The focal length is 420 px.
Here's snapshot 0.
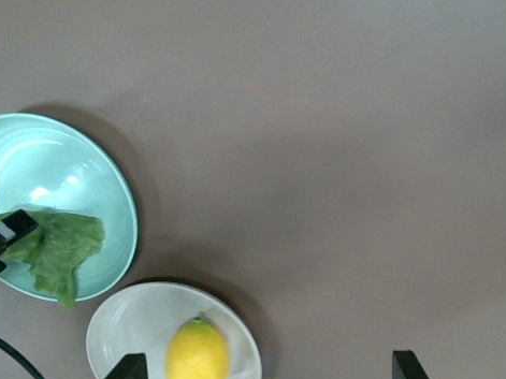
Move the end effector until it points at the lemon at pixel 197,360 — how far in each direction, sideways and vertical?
84 mm left, 112 mm down

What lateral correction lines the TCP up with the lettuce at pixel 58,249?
217 mm left

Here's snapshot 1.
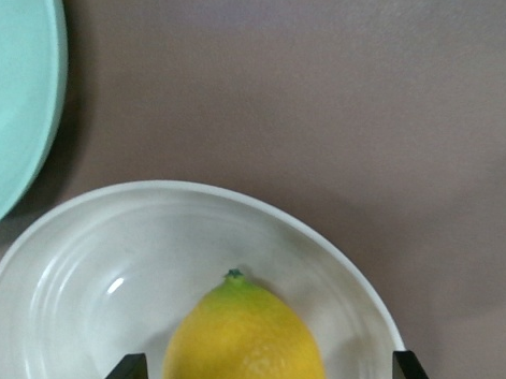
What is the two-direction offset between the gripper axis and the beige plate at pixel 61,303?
96 mm left, 14 mm up

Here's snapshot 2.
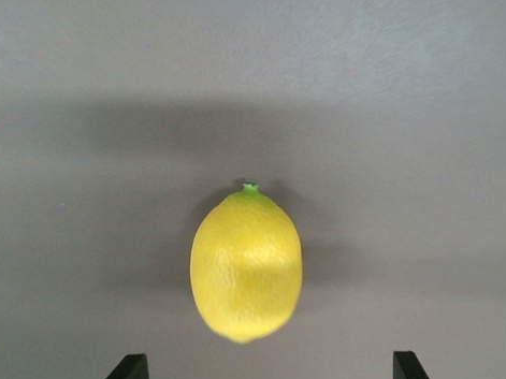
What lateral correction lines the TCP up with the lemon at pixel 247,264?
15 mm left

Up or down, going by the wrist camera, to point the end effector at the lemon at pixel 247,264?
up

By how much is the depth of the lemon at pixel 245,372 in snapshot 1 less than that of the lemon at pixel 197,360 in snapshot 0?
259 mm

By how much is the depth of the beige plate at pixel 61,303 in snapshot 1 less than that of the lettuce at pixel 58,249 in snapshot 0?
208 mm

